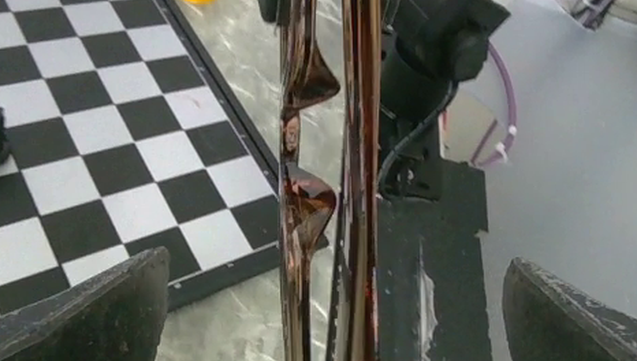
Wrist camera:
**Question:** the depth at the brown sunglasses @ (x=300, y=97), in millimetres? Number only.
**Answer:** 117

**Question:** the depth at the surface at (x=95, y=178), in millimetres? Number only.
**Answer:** 385

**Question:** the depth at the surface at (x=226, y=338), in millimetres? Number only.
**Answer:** 367

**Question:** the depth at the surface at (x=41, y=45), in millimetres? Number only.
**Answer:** 439

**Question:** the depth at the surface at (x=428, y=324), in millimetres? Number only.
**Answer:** 404

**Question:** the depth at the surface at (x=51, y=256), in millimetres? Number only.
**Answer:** 347

